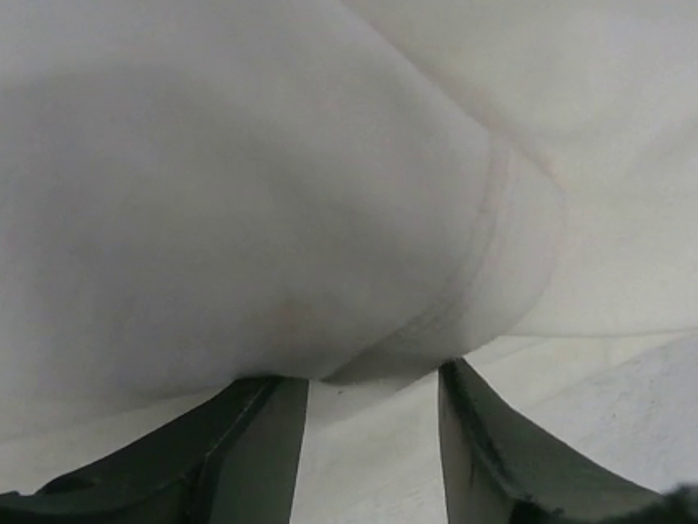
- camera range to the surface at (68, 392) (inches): 5.4
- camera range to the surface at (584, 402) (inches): 9.0
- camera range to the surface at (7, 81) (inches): 4.0
